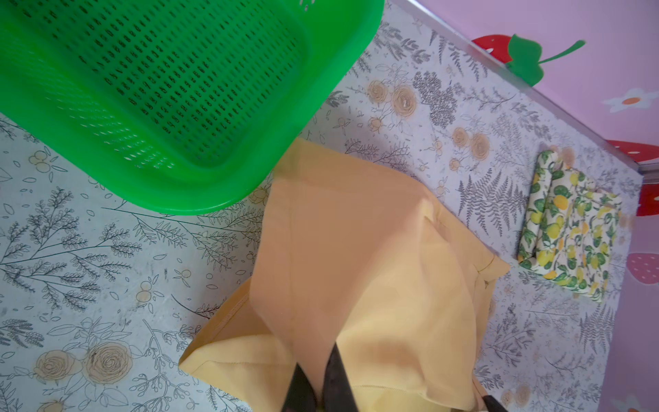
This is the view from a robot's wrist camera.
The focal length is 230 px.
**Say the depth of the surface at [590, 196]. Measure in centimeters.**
40.6 cm

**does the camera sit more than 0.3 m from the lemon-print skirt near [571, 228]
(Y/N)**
Y

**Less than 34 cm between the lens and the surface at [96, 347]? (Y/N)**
Y

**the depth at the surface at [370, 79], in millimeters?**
289 mm

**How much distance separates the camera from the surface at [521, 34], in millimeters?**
317 mm

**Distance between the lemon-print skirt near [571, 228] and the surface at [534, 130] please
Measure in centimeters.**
16.5 cm

